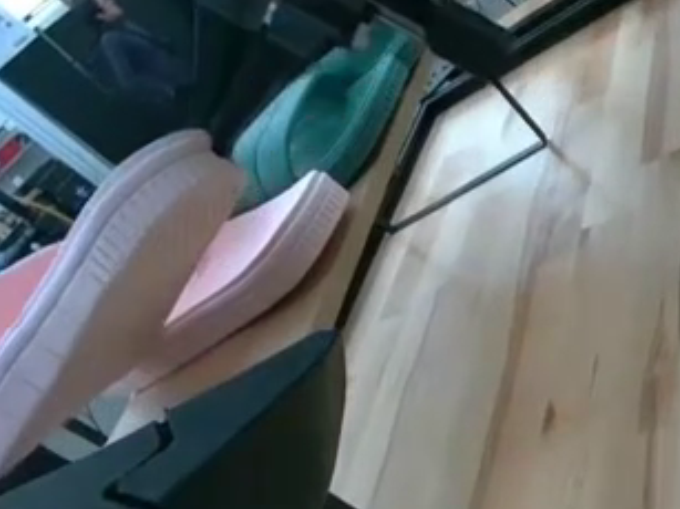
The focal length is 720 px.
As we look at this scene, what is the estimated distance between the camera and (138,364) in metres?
0.40

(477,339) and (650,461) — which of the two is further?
(477,339)

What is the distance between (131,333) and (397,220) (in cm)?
43.3

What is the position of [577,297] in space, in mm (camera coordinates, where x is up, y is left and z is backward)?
(-29, -155, -452)

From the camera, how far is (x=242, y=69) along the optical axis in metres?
0.29

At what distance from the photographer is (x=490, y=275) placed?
0.55 metres

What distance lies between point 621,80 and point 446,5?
0.39m

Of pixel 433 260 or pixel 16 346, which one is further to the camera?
pixel 433 260

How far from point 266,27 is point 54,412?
0.654ft

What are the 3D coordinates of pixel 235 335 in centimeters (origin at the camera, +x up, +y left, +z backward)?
(-4.3, 5.3, -40.6)

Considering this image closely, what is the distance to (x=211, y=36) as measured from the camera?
289mm

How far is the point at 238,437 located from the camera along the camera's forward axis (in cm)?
7.5

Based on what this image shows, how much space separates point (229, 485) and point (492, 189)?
590 millimetres

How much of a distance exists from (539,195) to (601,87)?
127 mm

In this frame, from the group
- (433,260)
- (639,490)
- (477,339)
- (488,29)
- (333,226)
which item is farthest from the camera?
(433,260)

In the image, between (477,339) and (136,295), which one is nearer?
(136,295)

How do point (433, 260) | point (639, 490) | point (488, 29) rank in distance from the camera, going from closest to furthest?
point (488, 29) < point (639, 490) < point (433, 260)

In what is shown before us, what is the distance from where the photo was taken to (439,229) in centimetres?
66.9

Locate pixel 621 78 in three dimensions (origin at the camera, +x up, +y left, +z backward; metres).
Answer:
(0.154, -0.243, -0.587)

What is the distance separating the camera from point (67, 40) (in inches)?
185.45

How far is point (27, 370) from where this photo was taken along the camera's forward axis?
1.124 feet

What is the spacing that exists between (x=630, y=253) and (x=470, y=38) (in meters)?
0.24

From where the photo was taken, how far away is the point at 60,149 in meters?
4.70
